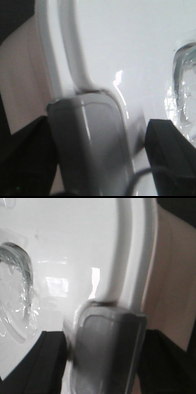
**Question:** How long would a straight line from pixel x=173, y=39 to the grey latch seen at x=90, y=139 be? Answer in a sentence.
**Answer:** The distance of pixel x=173, y=39 from the grey latch seen at x=90, y=139 is about 12.4 cm.

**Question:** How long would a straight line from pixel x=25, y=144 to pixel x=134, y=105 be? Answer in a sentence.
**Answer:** The distance of pixel x=25, y=144 from pixel x=134, y=105 is about 6.7 cm.

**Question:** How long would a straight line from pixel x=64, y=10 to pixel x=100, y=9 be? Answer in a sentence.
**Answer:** The distance of pixel x=64, y=10 from pixel x=100, y=9 is about 2.2 cm.

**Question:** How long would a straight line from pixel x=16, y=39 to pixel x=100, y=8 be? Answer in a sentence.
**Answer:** The distance of pixel x=16, y=39 from pixel x=100, y=8 is about 7.6 cm.

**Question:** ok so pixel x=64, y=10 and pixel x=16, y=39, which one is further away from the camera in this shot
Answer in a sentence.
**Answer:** Ranking pixel x=64, y=10 and pixel x=16, y=39 by depth, the farther comes out as pixel x=16, y=39.

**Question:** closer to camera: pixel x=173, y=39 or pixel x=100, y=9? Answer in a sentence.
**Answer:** In the comparison between pixel x=173, y=39 and pixel x=100, y=9, the closer to the camera is pixel x=100, y=9.

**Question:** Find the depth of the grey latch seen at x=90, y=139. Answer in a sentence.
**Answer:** The camera is separated from the grey latch seen at x=90, y=139 by 9.6 cm.

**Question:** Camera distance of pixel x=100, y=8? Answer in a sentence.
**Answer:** Relative to the camera, pixel x=100, y=8 sits at a depth of 10.6 cm.

